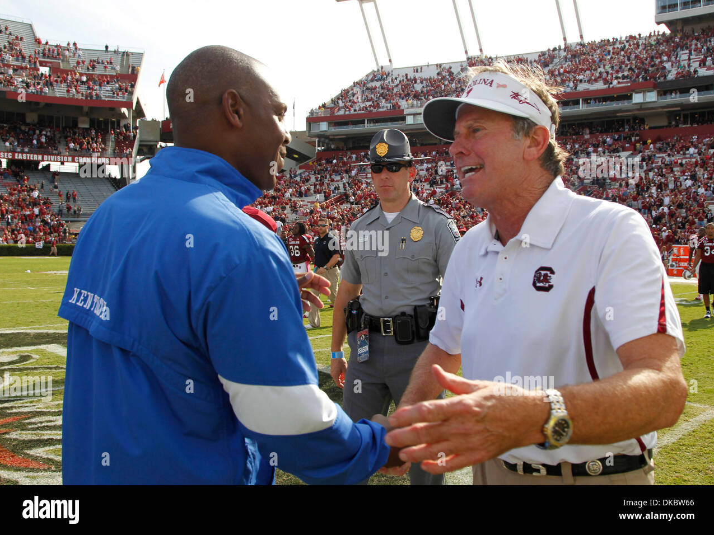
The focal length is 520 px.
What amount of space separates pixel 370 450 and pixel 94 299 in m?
0.96

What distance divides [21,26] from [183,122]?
6395 centimetres

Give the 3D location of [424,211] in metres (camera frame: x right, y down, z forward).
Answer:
(0.54, -0.45, 4.17)

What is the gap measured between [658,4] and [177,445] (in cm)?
5874

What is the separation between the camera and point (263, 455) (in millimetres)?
1630

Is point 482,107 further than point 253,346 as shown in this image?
Yes

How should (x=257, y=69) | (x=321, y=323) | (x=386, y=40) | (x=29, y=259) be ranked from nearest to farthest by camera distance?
(x=257, y=69) < (x=321, y=323) < (x=29, y=259) < (x=386, y=40)

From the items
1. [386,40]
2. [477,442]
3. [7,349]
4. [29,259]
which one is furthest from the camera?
[386,40]

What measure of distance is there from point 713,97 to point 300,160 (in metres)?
41.4

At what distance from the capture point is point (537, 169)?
222 cm

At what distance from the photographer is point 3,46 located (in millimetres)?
48053

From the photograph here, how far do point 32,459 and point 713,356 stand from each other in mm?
8997

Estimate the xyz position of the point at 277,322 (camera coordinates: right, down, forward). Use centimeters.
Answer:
(-21, 15, 139)

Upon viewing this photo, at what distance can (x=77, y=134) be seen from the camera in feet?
156

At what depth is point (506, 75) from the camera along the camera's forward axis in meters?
2.16

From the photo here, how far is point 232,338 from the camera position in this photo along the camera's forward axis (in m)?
1.37

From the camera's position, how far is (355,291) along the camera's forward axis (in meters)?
4.45

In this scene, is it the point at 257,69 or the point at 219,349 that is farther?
the point at 257,69

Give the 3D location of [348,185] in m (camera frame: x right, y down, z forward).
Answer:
(-0.78, -7.11, 44.97)

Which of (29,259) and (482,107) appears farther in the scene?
(29,259)

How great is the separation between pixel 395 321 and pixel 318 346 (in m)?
5.50

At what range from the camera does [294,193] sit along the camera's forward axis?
46514 millimetres

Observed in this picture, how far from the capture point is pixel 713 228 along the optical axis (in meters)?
13.0
